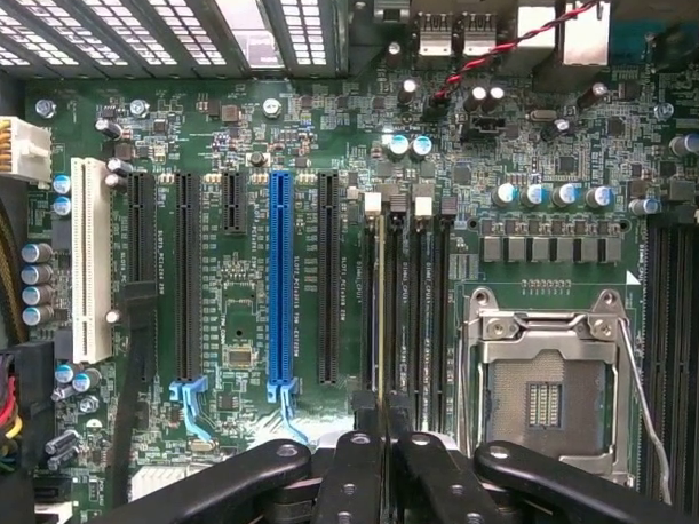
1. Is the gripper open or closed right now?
Nearly closed, around something thin
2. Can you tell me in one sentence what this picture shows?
A black gripper reaches over a green computer motherboard with several expansion slots, memory slots and an empty metal-framed processor socket.
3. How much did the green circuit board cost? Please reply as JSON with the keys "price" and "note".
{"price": null, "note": "The photo doesn't show what the circuit board cost."}
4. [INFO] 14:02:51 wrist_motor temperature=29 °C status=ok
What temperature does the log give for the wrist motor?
29 °C
5. Looking at this photo, is point (6, 22) or the CPU socket located at (548, 382) farther from where the picture was taken?
The CPU socket located at (548, 382)
